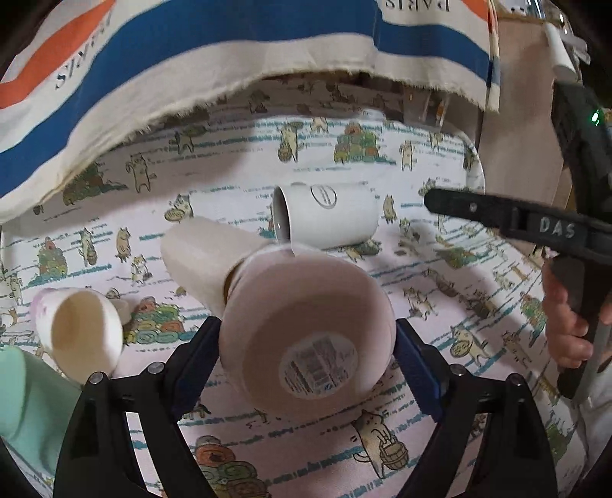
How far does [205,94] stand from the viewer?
0.139 metres

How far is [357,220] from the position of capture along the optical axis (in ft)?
0.841

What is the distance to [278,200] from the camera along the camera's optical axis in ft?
0.936

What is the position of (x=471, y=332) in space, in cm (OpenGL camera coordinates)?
(16.3, -7.5, -17.9)

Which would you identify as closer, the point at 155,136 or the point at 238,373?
the point at 238,373

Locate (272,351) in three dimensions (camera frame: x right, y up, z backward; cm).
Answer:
(-1.3, -3.8, -8.7)

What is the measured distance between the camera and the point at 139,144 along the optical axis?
0.684ft

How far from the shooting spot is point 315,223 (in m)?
0.237

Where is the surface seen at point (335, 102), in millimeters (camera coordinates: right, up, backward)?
(57, 288, -372)

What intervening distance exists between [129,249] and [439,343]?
1.197 feet

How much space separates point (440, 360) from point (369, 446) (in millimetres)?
91

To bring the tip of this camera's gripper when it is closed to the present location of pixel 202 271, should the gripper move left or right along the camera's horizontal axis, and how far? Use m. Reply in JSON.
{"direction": "left", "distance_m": 0.076}

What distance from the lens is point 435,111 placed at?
29.6 centimetres

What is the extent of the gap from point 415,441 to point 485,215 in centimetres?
15.1

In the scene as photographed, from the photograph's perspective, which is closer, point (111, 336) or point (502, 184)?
point (111, 336)

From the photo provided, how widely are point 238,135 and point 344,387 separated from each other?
0.276 m

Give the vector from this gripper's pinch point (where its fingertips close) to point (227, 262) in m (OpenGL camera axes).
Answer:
(-0.054, 0.030, -0.029)

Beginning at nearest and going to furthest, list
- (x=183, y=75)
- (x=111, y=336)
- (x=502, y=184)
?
(x=183, y=75)
(x=111, y=336)
(x=502, y=184)

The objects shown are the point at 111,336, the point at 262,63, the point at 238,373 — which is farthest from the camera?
the point at 262,63

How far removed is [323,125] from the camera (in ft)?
0.904

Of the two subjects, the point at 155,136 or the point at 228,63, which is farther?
the point at 155,136

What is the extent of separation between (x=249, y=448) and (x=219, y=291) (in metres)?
0.111

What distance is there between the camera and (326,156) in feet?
0.994

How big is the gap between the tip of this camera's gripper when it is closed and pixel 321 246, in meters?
0.137

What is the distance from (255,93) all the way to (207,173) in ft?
0.685

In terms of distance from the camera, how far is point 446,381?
63mm

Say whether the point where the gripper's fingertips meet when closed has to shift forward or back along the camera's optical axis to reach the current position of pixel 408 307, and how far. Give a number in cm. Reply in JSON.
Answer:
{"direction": "forward", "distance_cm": 8.3}
